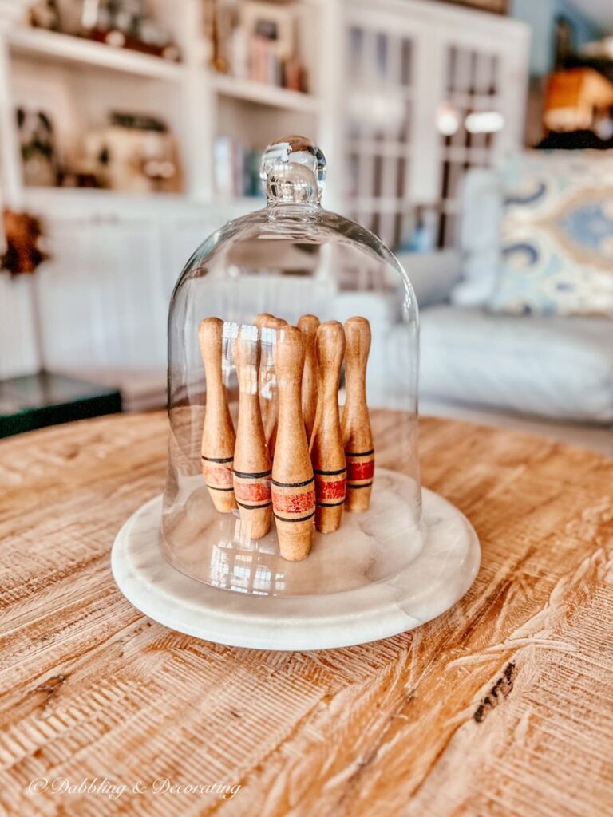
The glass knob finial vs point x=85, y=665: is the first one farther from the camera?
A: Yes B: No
A
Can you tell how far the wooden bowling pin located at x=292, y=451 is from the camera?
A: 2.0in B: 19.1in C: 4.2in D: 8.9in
B
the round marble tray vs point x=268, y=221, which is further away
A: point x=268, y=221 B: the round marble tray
A
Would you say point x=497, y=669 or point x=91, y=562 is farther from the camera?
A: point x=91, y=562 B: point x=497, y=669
A
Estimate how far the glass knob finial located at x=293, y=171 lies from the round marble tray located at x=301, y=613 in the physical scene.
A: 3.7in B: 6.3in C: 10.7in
C
